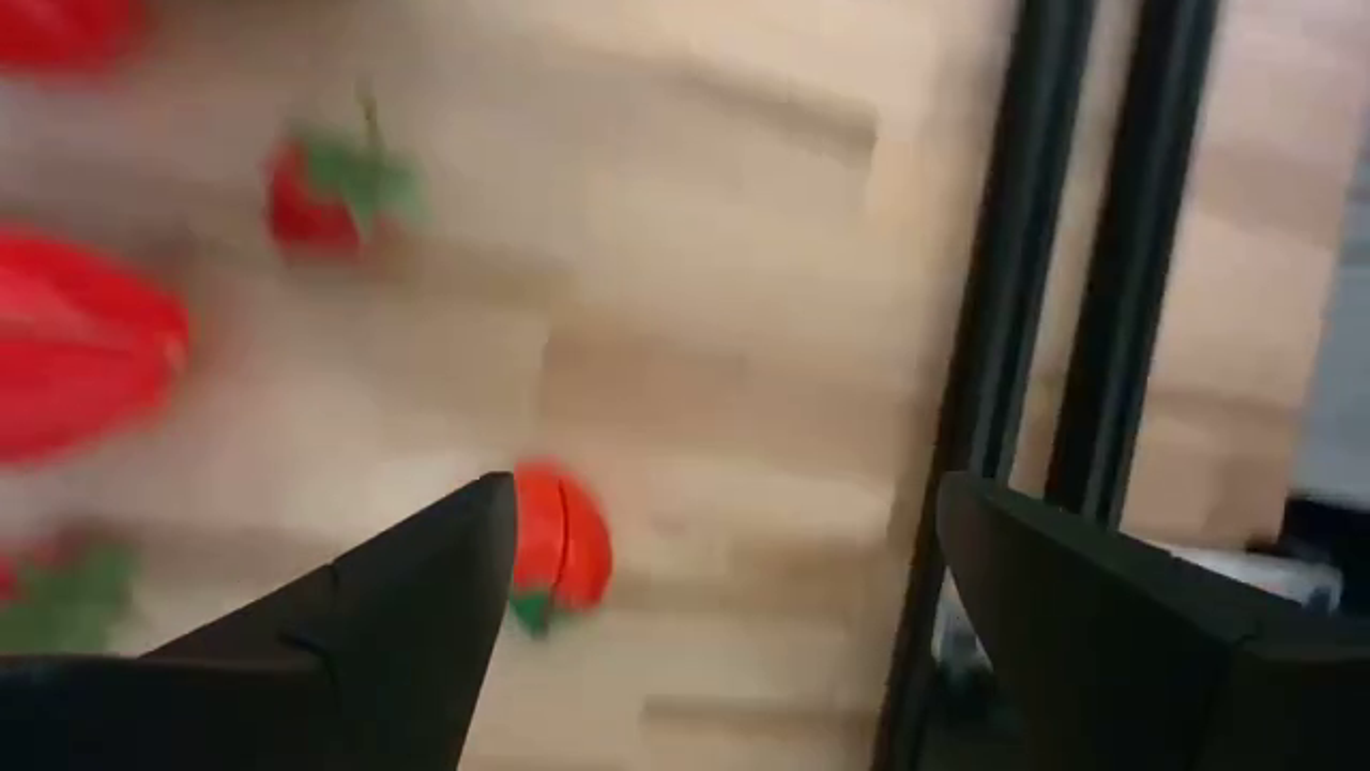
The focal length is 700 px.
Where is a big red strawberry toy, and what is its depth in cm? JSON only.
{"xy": [345, 189], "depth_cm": 18.8}
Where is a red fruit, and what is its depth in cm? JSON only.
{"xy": [65, 35], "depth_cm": 17.3}
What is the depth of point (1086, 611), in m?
0.07
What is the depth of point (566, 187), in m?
0.23
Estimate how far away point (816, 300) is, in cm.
25.3
